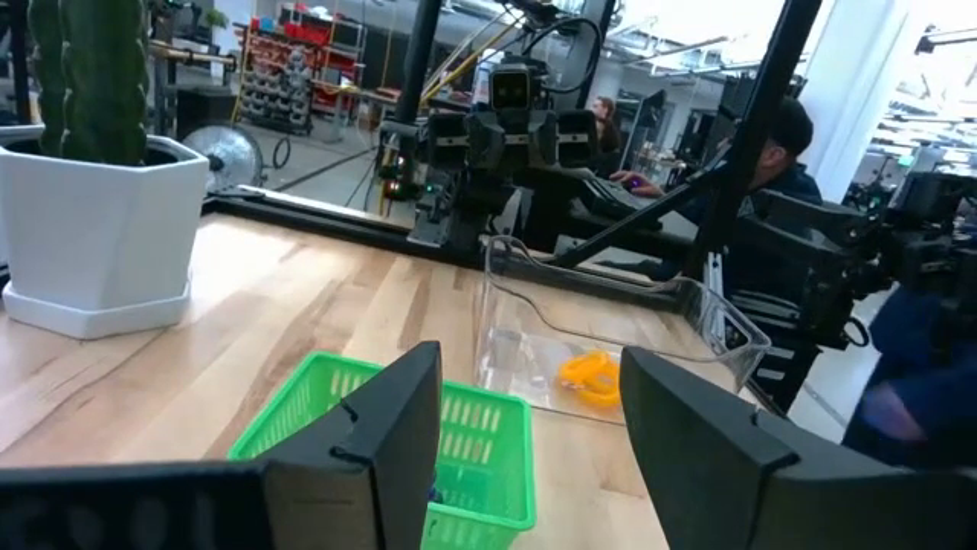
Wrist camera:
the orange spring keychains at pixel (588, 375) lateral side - right
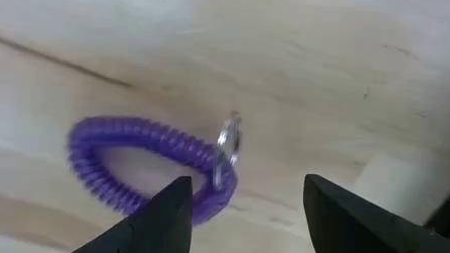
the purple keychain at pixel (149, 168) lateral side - left
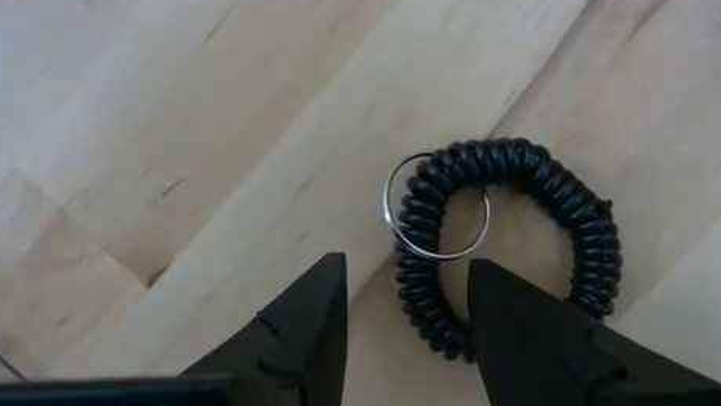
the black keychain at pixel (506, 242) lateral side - right
